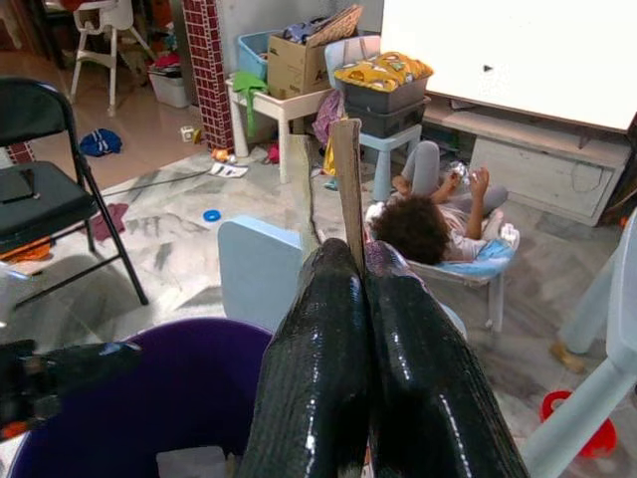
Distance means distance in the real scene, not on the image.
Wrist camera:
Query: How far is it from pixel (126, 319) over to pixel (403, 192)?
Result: about 98.7 cm
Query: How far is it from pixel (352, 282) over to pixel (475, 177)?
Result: about 119.7 cm
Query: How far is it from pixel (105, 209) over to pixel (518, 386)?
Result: about 120.3 cm
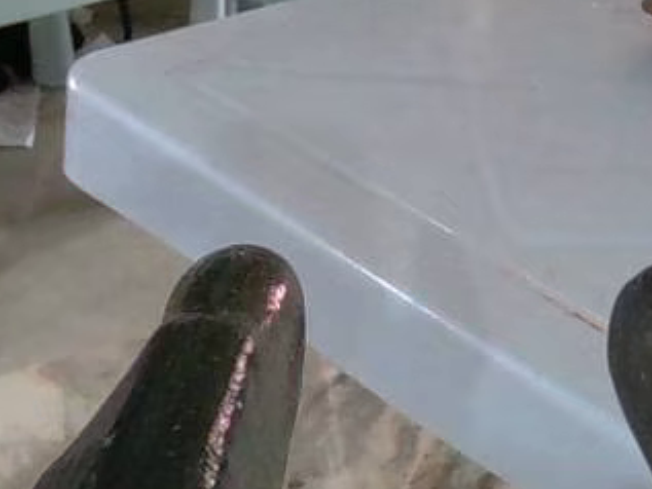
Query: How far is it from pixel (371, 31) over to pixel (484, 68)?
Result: about 5.3 cm
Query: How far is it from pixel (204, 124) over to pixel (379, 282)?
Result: about 8.8 cm
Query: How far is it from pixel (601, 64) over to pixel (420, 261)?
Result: about 20.5 cm
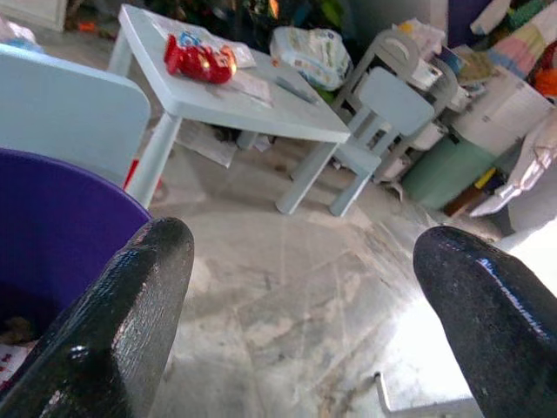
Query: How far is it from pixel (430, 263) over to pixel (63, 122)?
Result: about 46.0 cm
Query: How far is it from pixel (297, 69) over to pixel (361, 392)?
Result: about 132.4 cm
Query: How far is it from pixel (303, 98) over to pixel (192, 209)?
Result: about 55.6 cm
